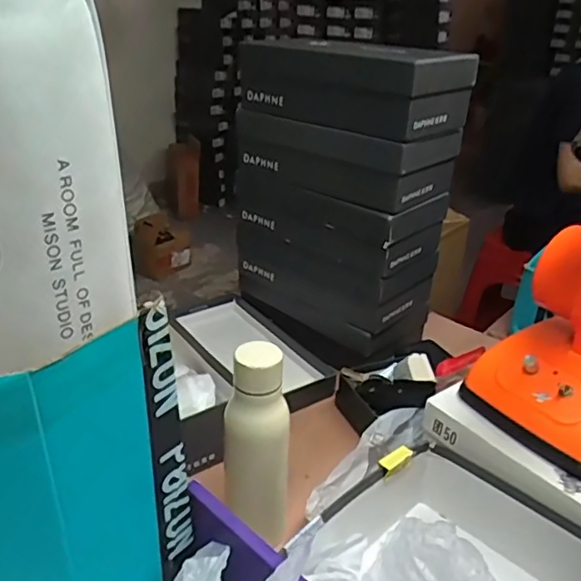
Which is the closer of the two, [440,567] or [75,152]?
[75,152]

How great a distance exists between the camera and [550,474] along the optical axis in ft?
1.96

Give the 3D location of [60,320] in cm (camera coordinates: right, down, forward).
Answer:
(-13.8, 1.8, 35.2)

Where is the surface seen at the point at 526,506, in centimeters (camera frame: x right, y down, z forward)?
(23.8, 21.8, 59.6)

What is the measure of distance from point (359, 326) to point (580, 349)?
0.31 meters

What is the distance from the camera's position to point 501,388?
25.82 inches

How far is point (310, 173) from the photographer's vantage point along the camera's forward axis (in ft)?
2.73

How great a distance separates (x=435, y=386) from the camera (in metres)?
0.75

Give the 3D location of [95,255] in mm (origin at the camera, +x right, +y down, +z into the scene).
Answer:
(-118, -21, 356)

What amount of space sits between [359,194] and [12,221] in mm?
547

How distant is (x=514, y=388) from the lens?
0.65m

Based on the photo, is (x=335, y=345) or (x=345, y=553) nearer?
(x=345, y=553)

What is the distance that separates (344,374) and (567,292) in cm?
31.8

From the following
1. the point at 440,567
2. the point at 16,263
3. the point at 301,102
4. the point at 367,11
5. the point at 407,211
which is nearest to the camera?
the point at 16,263

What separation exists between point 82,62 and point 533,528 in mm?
582

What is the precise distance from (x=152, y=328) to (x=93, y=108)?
0.15 meters

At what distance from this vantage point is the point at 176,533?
20.06 inches

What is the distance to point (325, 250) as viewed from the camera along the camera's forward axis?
2.786 feet

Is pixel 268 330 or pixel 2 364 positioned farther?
pixel 268 330

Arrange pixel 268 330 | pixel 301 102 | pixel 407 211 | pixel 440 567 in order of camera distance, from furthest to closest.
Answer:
pixel 268 330 > pixel 301 102 > pixel 407 211 > pixel 440 567

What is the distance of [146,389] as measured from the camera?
42.4cm

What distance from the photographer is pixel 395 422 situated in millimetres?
739

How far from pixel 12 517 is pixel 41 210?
19.7 cm
